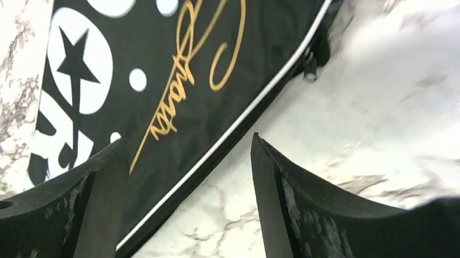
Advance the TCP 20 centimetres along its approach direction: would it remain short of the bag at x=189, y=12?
no

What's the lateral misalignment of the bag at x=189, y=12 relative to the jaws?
Roughly 0.3 centimetres to the left.

